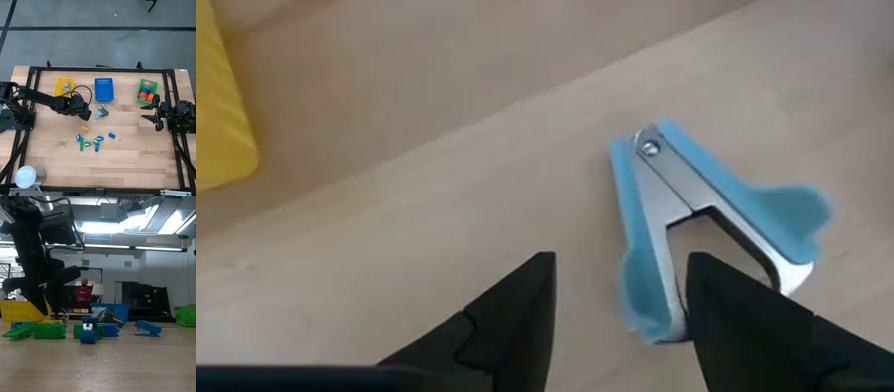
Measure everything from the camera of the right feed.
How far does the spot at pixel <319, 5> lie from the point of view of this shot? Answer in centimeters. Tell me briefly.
The spot at pixel <319, 5> is at a depth of 13.5cm.
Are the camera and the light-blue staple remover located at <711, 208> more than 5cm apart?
Yep.
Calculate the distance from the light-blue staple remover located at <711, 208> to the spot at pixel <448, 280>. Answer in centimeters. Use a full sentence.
The distance separating the light-blue staple remover located at <711, 208> and the spot at pixel <448, 280> is roughly 7.2cm.
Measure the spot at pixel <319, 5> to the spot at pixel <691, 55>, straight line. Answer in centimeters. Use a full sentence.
The segment joining the spot at pixel <319, 5> and the spot at pixel <691, 55> has a length of 10.5cm.
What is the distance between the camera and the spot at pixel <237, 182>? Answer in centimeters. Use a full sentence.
The camera's distance to the spot at pixel <237, 182> comes out to 13.1cm.
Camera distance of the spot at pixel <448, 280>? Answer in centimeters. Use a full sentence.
From where the picture was taken, the spot at pixel <448, 280> is about 13.2cm away.
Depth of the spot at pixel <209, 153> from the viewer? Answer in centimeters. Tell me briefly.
The scene depth at the spot at pixel <209, 153> is 10.6cm.
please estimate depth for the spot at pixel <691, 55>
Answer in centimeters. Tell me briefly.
The spot at pixel <691, 55> sits 13.9cm from the camera.
